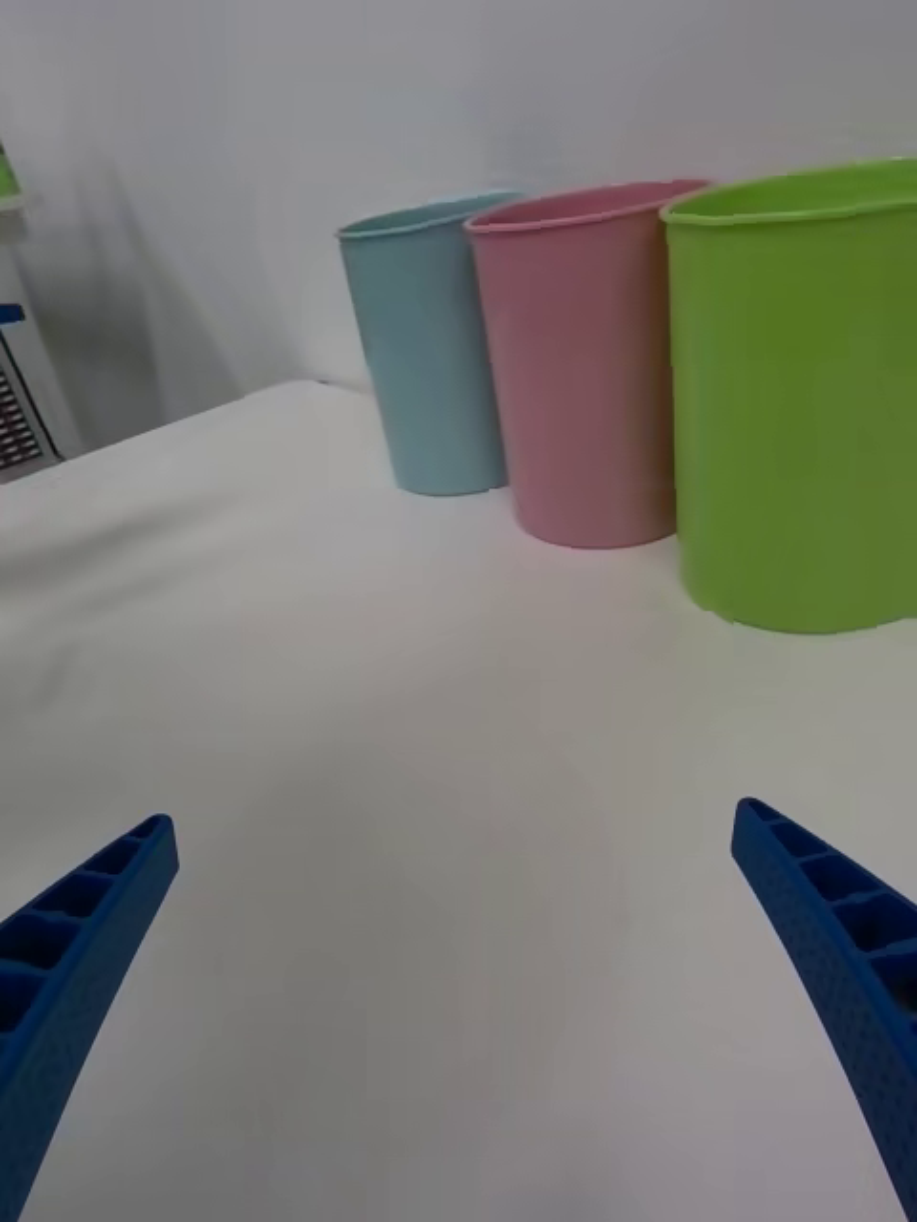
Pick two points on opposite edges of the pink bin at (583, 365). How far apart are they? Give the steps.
Physical span ≈ 27.0 cm
Edges: (584, 189), (628, 546)
Apparent span = √((628 − 584)² + (546 − 189)²) = 360 px
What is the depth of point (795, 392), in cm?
36.1
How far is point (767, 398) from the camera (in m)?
0.37
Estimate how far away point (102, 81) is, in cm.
120.2
